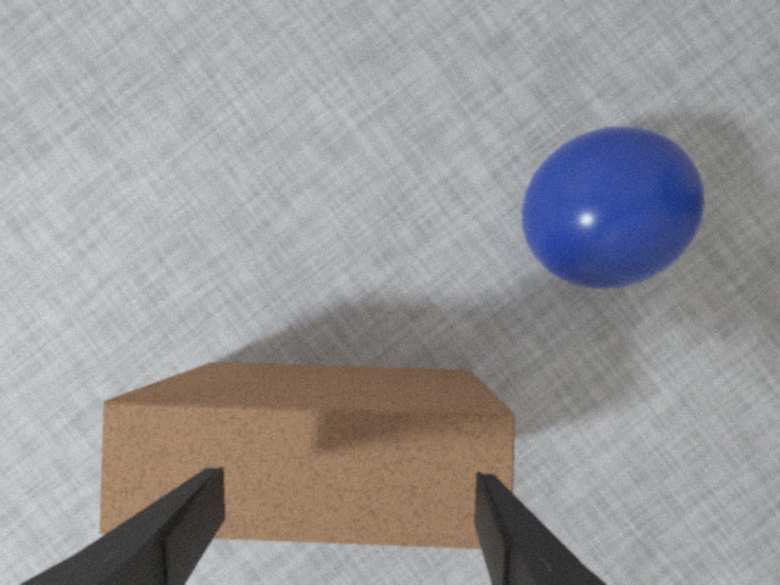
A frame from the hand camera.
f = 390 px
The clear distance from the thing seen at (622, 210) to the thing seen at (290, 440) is 0.054 metres.
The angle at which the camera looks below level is 89 degrees.
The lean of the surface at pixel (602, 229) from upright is 53 degrees.
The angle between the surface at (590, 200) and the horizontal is 36 degrees.
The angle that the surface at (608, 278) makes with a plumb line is 23 degrees.
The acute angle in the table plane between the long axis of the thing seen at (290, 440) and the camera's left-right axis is 2 degrees.
